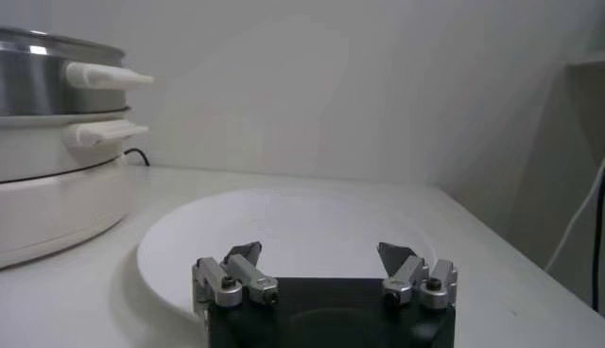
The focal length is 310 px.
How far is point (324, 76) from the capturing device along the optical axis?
24.64 inches

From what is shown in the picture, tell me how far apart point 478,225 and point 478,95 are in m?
0.286

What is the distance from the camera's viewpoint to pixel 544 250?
2.316 feet

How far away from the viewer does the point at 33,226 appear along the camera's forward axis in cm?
30.0

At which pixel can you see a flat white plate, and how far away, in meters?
[285,236], 0.399 meters

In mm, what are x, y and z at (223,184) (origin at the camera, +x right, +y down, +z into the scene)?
(-161, 18, 603)

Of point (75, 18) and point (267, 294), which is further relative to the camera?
point (75, 18)

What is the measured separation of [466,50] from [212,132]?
0.543 meters

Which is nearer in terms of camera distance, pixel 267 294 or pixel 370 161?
pixel 267 294

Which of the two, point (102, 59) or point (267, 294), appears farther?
point (102, 59)

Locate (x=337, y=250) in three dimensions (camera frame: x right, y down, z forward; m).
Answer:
(0.037, 0.090, 0.374)

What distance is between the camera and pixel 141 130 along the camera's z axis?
14.67 inches

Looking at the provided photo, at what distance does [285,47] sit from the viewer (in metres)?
0.615

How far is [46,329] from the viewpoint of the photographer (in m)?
0.238

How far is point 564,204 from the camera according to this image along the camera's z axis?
678 millimetres

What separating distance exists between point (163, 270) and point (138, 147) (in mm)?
496

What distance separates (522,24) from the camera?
58.5 cm

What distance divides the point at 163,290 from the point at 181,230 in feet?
0.399
